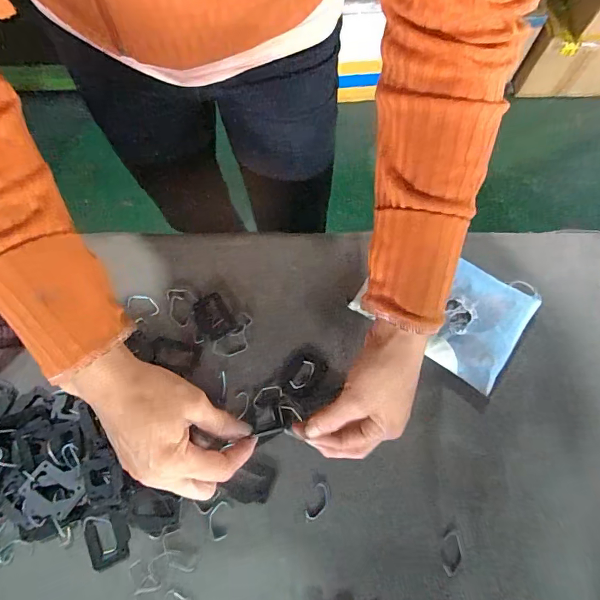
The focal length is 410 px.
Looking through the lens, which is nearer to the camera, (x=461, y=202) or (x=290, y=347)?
(x=461, y=202)

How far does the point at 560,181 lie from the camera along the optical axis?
1380mm

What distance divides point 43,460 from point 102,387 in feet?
0.655

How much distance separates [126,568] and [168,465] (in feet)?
0.638

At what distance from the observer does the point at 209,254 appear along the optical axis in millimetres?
469

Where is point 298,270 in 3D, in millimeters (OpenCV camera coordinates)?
(-2, -34, 471)

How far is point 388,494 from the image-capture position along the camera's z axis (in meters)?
0.400

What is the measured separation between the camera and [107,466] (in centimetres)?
38.2

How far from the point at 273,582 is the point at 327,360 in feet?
0.696

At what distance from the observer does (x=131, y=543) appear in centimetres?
37.6

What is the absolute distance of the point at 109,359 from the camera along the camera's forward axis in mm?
256

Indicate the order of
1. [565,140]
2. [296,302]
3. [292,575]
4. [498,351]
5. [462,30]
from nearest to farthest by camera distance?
[462,30] → [292,575] → [498,351] → [296,302] → [565,140]

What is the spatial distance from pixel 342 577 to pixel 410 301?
27.4 centimetres

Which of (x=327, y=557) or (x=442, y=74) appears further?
(x=327, y=557)

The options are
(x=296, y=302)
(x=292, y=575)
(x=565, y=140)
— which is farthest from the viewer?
(x=565, y=140)

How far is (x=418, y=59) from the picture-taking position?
262 mm

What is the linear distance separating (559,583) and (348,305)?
0.325 meters

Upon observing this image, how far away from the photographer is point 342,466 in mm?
404

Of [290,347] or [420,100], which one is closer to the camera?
[420,100]

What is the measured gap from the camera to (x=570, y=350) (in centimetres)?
44.1

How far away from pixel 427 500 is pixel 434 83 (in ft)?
1.185

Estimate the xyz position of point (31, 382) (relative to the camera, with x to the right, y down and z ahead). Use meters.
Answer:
(-0.279, 0.087, 0.417)

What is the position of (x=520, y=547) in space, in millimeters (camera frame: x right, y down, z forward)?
(209, 234, 385)
